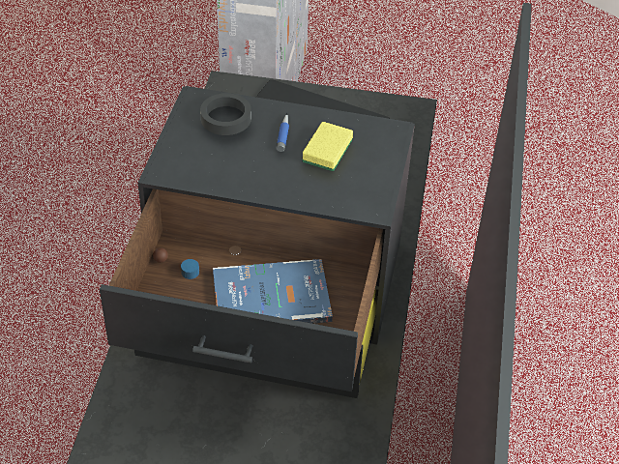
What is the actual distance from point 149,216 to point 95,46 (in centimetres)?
214.9

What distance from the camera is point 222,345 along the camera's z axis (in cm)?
197.9

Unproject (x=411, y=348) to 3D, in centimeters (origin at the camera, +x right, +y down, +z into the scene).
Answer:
(29.1, 33.2, 320.2)

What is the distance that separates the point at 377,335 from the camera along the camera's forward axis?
7.468 ft

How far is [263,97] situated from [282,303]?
0.850m

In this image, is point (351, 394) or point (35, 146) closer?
point (351, 394)

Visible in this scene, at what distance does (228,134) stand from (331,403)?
0.563m

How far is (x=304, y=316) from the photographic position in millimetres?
2088

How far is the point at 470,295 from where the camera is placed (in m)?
3.099

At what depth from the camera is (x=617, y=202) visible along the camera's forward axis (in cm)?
363.7

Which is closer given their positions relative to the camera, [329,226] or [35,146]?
[329,226]

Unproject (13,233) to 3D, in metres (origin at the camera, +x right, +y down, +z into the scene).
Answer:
(-0.915, 0.004, 3.468)

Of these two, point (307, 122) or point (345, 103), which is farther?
point (345, 103)

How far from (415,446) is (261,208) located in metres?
1.099

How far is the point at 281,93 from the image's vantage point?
2826 mm

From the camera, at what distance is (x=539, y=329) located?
3.263 meters

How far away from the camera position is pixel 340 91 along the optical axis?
2857mm

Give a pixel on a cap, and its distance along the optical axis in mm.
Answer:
(190, 269), 2156 mm
